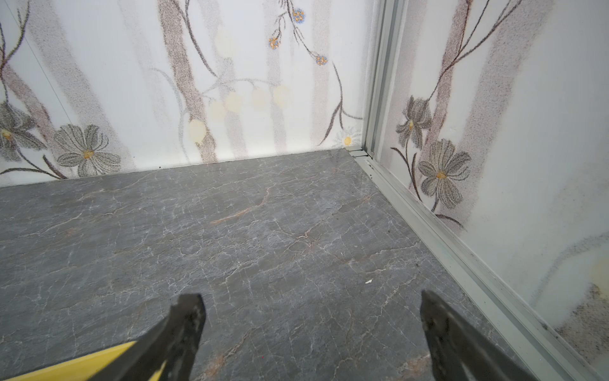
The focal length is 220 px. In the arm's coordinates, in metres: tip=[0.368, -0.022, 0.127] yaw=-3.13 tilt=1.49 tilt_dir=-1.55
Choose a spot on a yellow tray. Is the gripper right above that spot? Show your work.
Yellow tray: pixel (92, 363)
Spot straight below the gripper: below the picture
Gap right in the picture ≈ -0.174 m
Gap up in the picture ≈ 0.023 m
Picture right, in the arm's axes = (cos(yaw), sin(yaw)) = (cos(-3.13), sin(-3.13)) = (-1.000, -0.012)
Picture up, in the arm's axes = (-sin(yaw), cos(yaw)) = (0.012, -1.000)
Move = gap right × picture right + gap up × picture up = -0.174 × (-1.000, -0.012) + 0.023 × (0.012, -1.000) = (0.174, -0.021) m
Goal = tip + move = (0.368, -0.022) + (0.174, -0.021) = (0.542, -0.043) m
Distance to move = √(0.174² + (-0.021)²) = 0.175 m
Lined up (within 0.02 m)? 0.175 ≥ 0.02, so no
